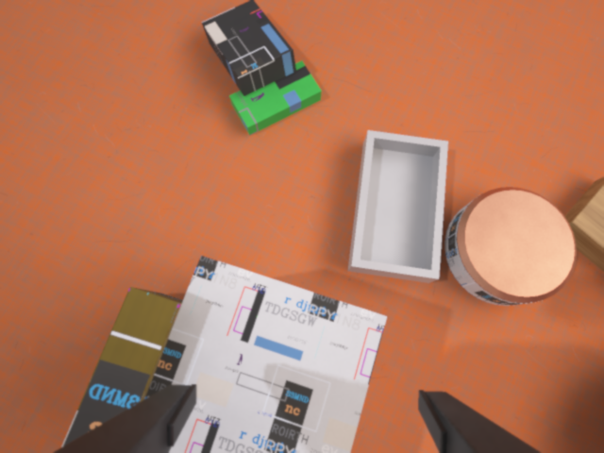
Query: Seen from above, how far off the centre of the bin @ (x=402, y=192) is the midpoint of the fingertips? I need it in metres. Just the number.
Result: 0.139
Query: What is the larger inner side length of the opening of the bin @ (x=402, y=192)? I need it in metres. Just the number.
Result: 0.097
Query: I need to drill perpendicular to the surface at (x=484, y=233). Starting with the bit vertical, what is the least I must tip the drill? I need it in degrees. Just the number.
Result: 0
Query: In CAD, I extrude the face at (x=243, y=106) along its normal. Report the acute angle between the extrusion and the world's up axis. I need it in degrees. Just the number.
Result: 0
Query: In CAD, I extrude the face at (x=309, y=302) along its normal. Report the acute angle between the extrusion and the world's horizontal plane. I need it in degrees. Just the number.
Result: 90
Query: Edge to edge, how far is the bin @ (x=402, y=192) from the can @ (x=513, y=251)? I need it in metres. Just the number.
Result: 0.009
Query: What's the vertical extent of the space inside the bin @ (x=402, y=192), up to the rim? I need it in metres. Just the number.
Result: 0.018
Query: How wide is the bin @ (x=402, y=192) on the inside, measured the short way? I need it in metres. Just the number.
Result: 0.052
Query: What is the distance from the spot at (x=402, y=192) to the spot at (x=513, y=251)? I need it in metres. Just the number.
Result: 0.091
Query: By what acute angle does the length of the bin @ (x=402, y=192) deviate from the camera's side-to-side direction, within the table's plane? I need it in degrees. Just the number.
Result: 82
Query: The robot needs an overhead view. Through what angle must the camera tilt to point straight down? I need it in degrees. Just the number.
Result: 14
